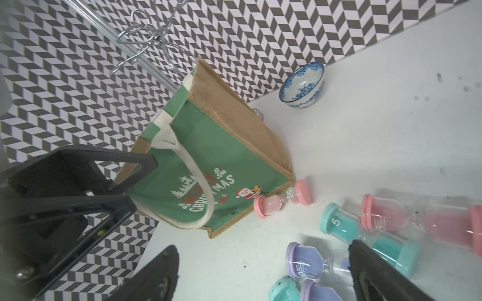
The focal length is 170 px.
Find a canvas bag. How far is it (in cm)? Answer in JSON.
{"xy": [221, 157], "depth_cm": 27.5}
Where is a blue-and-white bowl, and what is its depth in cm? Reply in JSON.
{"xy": [305, 94], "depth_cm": 41.0}
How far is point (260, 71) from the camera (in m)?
0.588
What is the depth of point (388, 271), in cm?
6.8
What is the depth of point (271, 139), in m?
0.364
